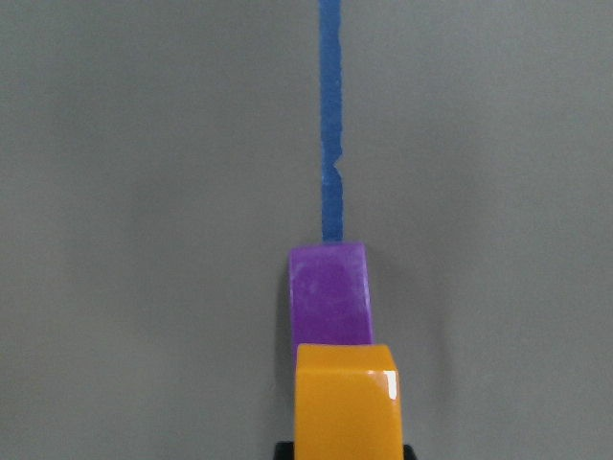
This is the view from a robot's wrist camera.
What's the range from the camera to point (345, 247) (centimeters)? A rough figure will do. Don't use digits.
Eighteen centimetres.
Which one is more in the foreground, the orange block or point (263, 58)?
The orange block.
Range to point (131, 210) (centimeters)? A rough figure will do. Don't use digits.
Twenty-one centimetres.
